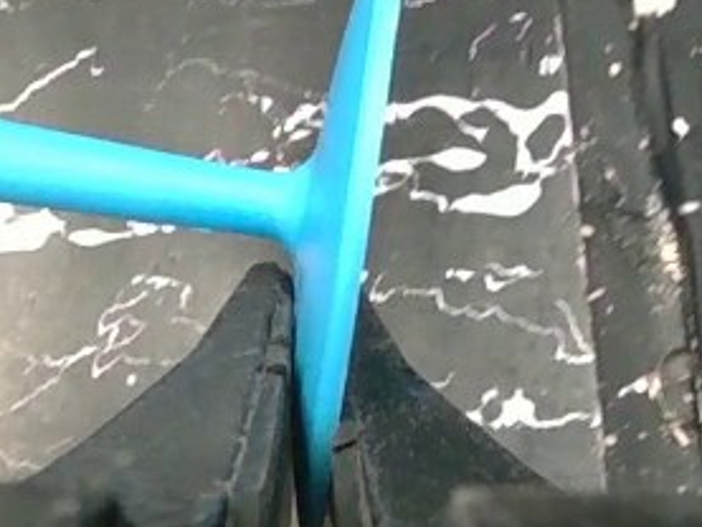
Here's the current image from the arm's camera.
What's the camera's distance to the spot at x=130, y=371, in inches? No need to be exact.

13

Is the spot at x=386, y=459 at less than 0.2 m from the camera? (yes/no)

yes

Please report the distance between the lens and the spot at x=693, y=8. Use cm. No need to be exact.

35

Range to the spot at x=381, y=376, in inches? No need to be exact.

4

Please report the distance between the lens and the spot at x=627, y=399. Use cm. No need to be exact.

32

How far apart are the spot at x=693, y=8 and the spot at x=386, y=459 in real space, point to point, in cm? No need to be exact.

30

